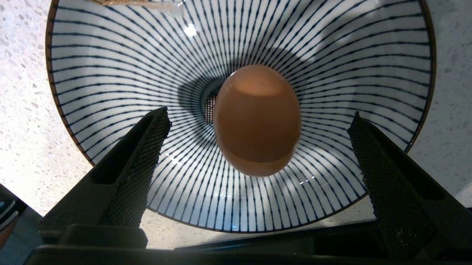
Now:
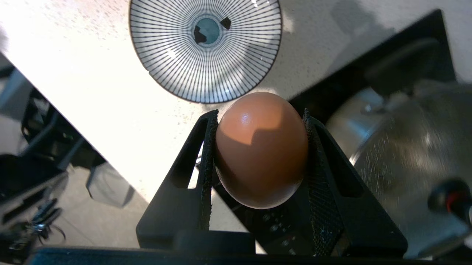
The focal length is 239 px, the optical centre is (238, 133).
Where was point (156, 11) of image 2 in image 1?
[128, 45]
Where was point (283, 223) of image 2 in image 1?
out of view
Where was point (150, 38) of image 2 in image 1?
[113, 95]
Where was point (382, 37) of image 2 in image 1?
out of view
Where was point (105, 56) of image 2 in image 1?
[33, 95]
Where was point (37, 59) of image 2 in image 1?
out of view
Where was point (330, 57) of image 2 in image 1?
[454, 187]
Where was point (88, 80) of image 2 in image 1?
[6, 123]
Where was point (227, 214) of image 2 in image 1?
out of view
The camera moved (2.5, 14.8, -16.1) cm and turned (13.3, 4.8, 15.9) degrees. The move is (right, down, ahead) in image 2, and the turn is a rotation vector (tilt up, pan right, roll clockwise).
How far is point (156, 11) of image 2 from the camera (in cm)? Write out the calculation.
Match in image 1: (128, 45)
Lens distortion: small
With the camera's turn undone = (128, 45) rotated by (-13.3, -4.8, -15.9) degrees = (95, 136)
Disparity in y = 136 - 11 = 125 px
Pixels from centre = 136 - 133 = 3 px
Depth = (focal length * move down - pixels from centre * move ahead) / disparity = (239 * 14.8 - 3 * (-16.1)) / 125 = (3537.2 - (-48.3)) / 125 = 3585.5 / 125 = 28.7 cm
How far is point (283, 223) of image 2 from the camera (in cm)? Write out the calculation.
Match in image 1: out of view, so can't triangulate
Estimated depth ~ 43.6 cm
